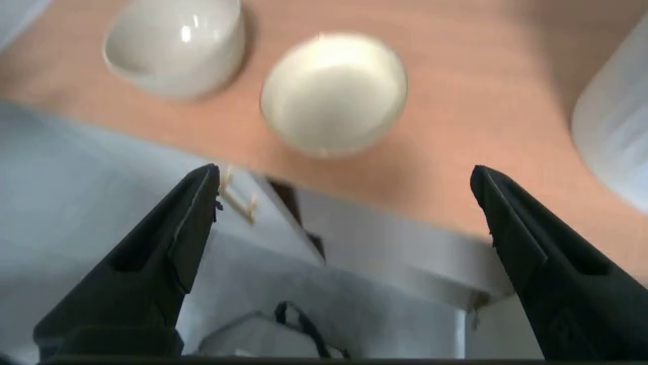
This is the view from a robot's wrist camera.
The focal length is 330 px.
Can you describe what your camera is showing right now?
Two pale bowls and part of a white object sit on a light brown counter, with a partly open drawer and a grey floor below and two black gripper fingers in the foreground.
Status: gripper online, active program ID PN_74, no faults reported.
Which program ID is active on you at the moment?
PN_74
Please estimate how far the deep off-white bowl at x=174, y=43 lies from the point at x=123, y=220. [centimeters]
I'd say 54 centimetres.
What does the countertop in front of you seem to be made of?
Wood, by the look of it
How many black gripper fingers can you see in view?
There are two black gripper fingers.
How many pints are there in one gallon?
Eight pints
Quick one: the deep off-white bowl at x=174, y=43 nearer the lens than the point at x=123, y=220? Reply YES or NO.
YES
Estimate how far from the lens the shallow cream dish at x=334, y=91 is. [centimeters]
Looks like 34 centimetres.
